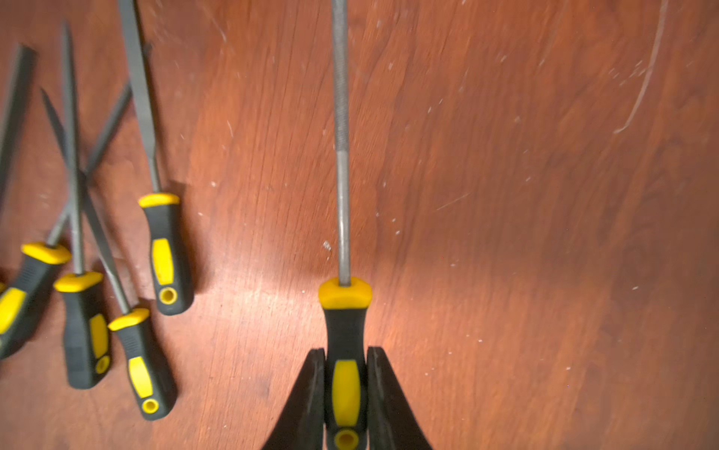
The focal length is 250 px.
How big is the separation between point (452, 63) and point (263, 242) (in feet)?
0.521

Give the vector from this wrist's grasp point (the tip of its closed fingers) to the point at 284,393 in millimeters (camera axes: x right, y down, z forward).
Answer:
(-45, 55, 72)

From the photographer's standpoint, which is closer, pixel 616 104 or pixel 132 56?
pixel 132 56

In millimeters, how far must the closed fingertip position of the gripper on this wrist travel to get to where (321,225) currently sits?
82

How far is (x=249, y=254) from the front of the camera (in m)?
0.155

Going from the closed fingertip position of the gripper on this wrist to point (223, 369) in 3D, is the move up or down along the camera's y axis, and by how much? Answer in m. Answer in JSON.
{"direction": "down", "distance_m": 0.036}

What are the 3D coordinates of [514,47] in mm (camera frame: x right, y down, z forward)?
(108, -108, 165)

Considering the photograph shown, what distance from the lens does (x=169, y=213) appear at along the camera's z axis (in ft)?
0.440

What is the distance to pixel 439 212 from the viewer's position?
17.0cm

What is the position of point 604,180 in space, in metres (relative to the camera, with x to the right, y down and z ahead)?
(0.190, -0.029, 0.188)

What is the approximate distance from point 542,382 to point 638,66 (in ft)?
0.755

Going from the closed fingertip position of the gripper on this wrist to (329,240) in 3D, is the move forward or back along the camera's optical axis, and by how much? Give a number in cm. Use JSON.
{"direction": "forward", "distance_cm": 6.5}

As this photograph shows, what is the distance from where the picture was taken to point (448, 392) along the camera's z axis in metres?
0.187

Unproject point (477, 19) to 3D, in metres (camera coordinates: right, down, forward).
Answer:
(0.080, -0.120, 0.160)

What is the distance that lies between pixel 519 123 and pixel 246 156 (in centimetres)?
18.0

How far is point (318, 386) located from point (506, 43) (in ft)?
0.688

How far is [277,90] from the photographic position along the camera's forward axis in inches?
5.72

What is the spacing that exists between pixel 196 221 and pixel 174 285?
35 millimetres

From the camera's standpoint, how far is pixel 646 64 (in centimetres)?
18.2

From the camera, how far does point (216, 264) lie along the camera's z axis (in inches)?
6.01

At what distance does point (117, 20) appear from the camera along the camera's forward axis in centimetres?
13.0

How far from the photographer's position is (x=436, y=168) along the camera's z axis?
6.54 inches

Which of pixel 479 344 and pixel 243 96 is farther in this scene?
pixel 479 344

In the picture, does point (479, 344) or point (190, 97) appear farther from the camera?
point (479, 344)

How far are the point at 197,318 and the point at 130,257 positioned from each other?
0.051 metres
